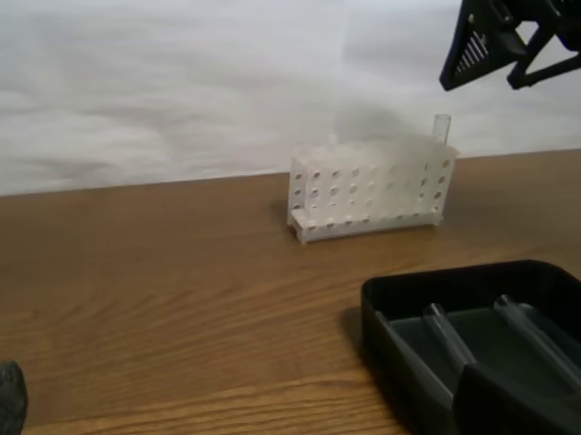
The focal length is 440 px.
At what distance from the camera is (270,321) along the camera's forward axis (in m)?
0.38

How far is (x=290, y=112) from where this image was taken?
0.63m

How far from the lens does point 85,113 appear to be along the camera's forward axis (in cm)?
53.9

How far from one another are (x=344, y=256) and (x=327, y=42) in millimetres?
300

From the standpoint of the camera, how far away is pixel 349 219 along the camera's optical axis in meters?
0.51

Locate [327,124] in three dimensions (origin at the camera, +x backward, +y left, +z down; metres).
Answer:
(-0.657, -0.051, -0.135)

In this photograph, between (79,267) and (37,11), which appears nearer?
(79,267)

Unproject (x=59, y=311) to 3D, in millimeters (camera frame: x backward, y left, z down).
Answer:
(-364, 203, 83)

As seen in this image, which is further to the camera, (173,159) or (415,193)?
(173,159)

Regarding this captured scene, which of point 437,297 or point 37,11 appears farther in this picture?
point 37,11

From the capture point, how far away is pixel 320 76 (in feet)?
2.03

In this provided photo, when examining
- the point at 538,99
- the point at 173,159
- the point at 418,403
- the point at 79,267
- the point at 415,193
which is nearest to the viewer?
the point at 418,403

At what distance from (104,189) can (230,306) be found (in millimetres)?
309

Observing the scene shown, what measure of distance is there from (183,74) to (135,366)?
1.251 ft

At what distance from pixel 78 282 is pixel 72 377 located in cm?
12.3

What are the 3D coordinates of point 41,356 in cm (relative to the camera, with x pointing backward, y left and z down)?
(-31.9, 19.3, 10.9)

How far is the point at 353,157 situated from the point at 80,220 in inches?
12.86

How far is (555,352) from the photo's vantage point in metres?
0.37

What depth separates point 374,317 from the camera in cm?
33.6

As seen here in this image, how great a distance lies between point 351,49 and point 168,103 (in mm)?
259

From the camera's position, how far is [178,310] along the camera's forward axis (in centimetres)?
37.9

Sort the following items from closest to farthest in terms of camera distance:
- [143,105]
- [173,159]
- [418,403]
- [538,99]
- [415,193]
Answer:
[418,403]
[415,193]
[143,105]
[173,159]
[538,99]

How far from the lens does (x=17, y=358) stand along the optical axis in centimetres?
31.5
